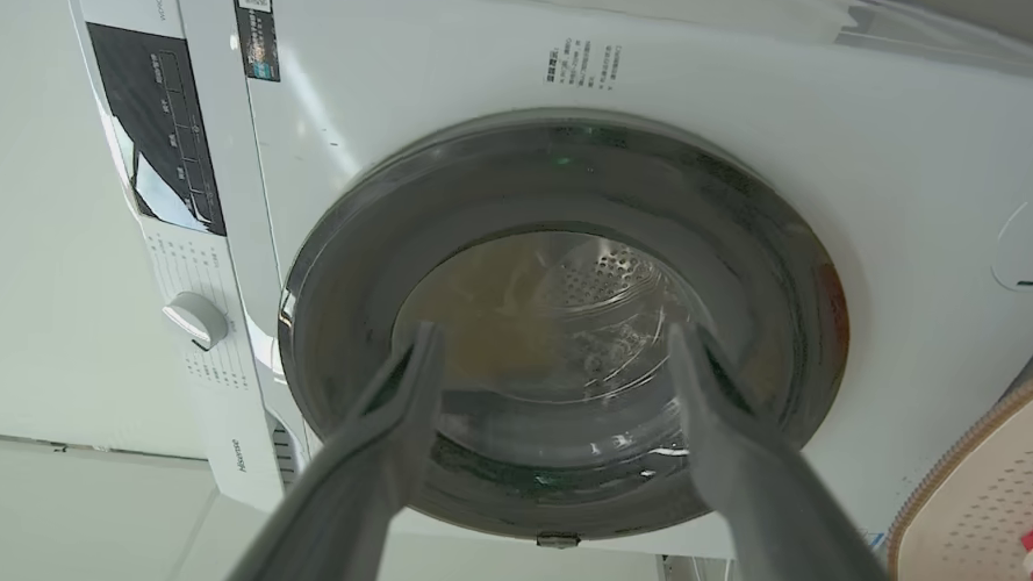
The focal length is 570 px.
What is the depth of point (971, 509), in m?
0.507
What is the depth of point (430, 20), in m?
0.369
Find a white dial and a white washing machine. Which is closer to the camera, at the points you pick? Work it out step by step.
White dial: at (193, 310), depth: about 51.0 cm
White washing machine: at (554, 148), depth: about 37.4 cm
Compare the depths: 37.4 < 51.0
Closer to the camera: white washing machine
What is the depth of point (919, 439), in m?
0.606
